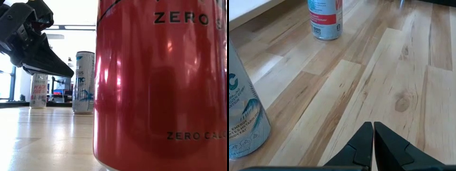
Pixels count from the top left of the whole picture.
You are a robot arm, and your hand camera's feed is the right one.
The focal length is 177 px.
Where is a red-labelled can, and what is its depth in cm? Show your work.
Location: (325, 19)
Edge pixels: (310, 20), (342, 20)
Size in pixels = 342 - 310 = 32 px
Actual size ≈ 5.4 cm
Distance = focal length * actual size / size in pixels = 177 * 5.4 / 32 = 29.9 cm
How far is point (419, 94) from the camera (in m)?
0.24
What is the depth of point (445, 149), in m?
0.19
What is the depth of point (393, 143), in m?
0.07
